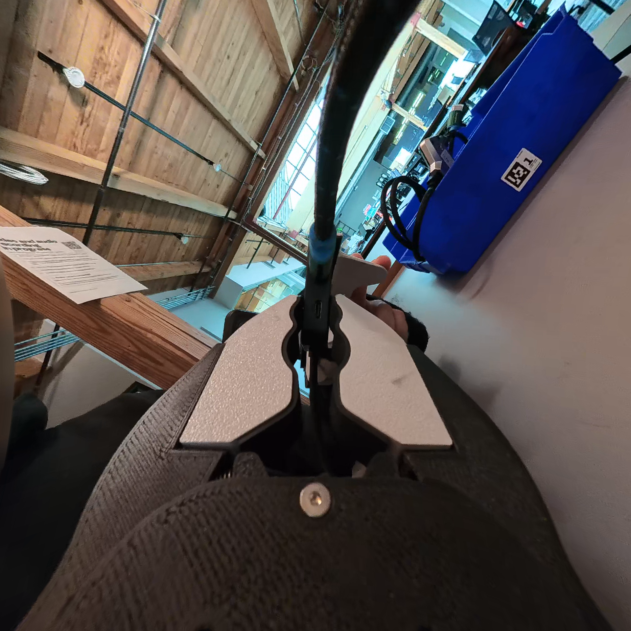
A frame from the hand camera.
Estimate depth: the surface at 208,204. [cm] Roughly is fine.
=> Approx. 426cm.
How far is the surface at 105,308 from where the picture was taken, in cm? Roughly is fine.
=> Approx. 85cm.
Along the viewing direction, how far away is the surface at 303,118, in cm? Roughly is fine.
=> Approx. 481cm.
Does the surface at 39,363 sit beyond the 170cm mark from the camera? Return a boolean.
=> True
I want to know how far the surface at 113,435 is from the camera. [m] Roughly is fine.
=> Approx. 0.32m.
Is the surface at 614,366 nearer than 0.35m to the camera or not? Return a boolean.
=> True
